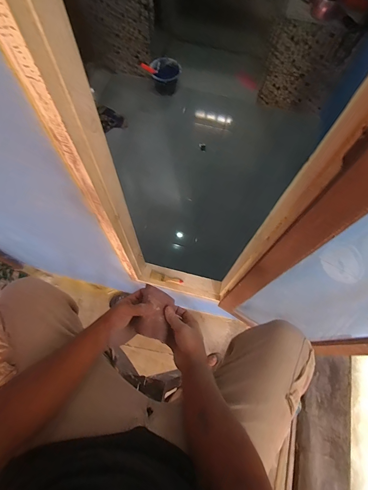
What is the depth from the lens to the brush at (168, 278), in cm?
149.9
